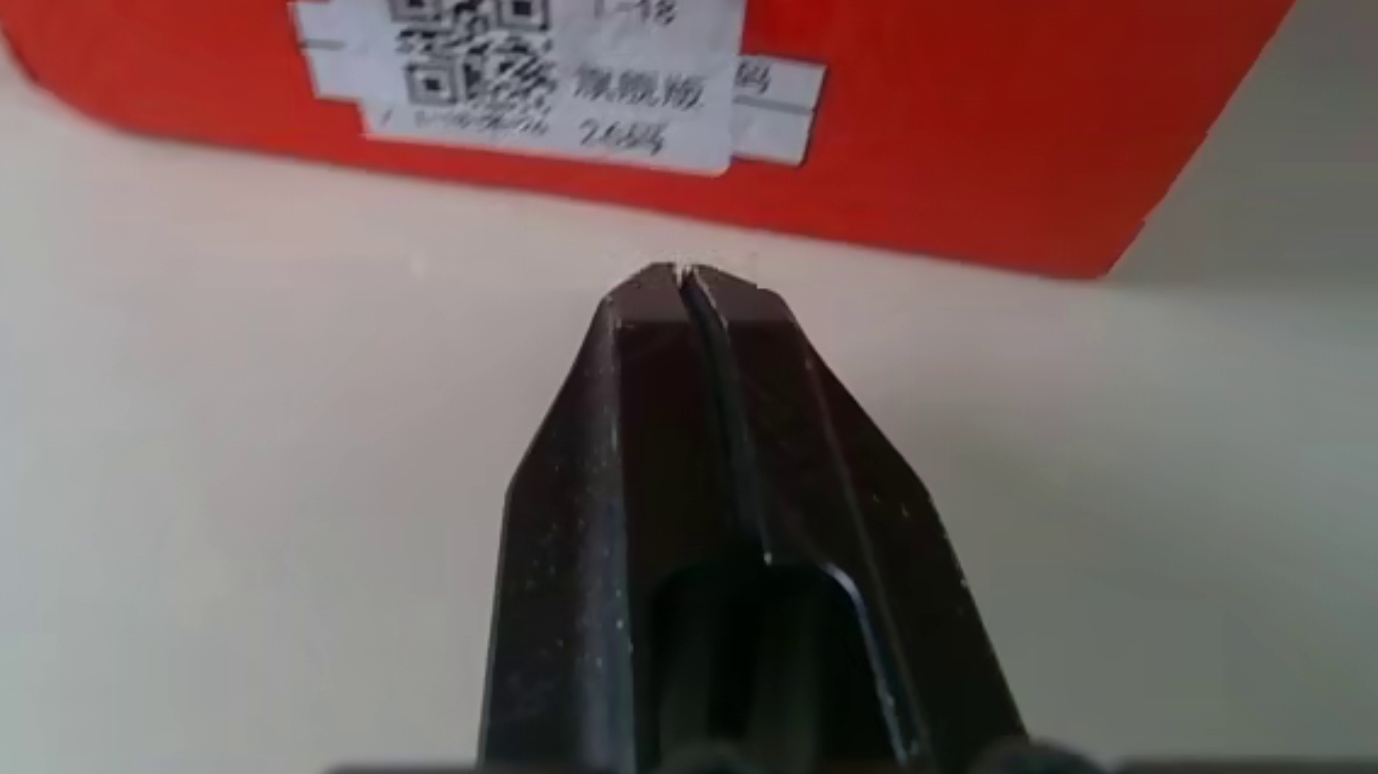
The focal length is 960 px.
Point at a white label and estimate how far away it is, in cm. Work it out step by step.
Pixel: (556, 69)
Opposite edges: (299, 36), (820, 86)
Size in the image = sqrt((820 - 299)^2 + (86 - 36)^2) = 523 px
Real size ≈ 7.0 cm
Distance = focal length * real size / size in the image = 960 * 7.0 / 523 = 12.8 cm
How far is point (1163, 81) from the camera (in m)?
0.10
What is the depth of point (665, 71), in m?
0.12
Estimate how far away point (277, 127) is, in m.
0.15
